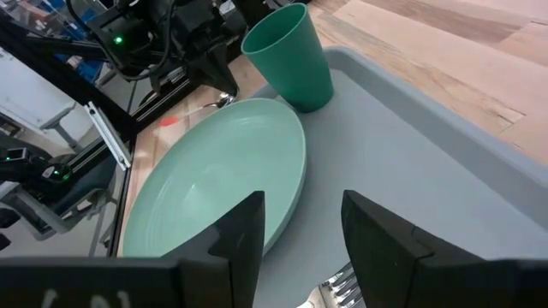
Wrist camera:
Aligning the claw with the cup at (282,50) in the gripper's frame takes 0.6 centimeters to the left and 5.8 centimeters up.
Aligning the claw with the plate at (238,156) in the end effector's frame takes 6.2 centimeters to the left and 7.1 centimeters down.
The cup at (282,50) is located 19.8 centimeters from the end effector's fingertips.
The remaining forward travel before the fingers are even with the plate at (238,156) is 24.0 centimeters.
